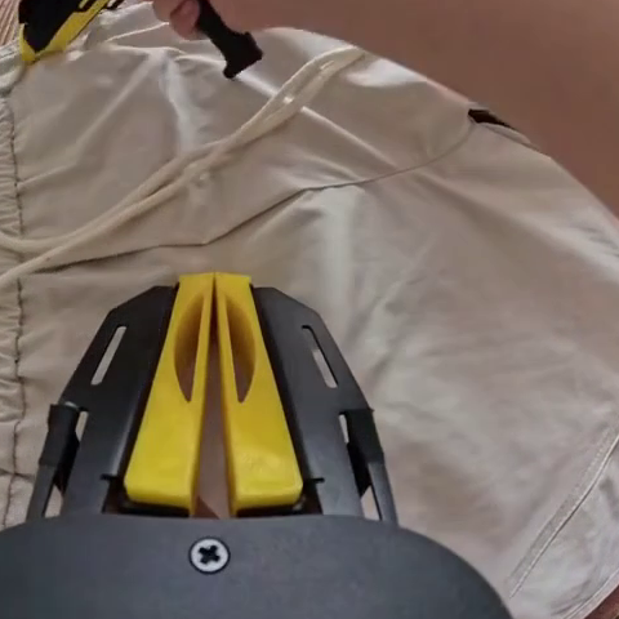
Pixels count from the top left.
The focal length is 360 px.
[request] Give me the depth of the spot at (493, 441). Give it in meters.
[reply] 0.231 meters
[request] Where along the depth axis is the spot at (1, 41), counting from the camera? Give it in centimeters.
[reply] 27.6 centimeters
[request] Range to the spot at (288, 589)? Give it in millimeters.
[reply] 46 millimeters
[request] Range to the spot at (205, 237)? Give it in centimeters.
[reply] 22.7 centimeters
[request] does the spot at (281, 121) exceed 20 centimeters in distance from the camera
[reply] yes
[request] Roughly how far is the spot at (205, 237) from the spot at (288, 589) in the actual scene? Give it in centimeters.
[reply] 21.2 centimeters
